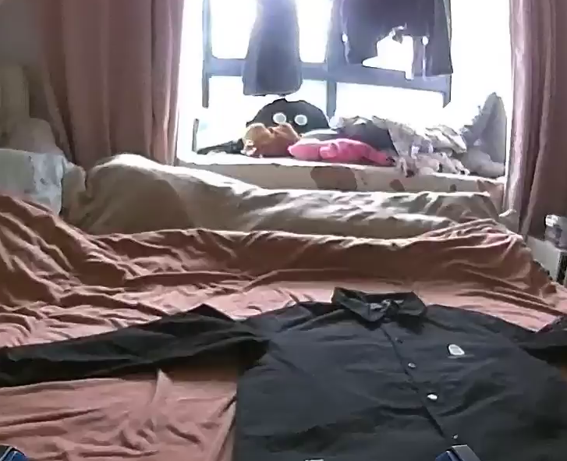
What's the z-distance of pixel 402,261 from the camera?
114.5 cm
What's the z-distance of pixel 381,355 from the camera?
69.9 cm
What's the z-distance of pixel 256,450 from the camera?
44.2 cm
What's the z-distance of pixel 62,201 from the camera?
130.6 cm
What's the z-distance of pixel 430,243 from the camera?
117.0 cm
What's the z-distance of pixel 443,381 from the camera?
60.7 cm
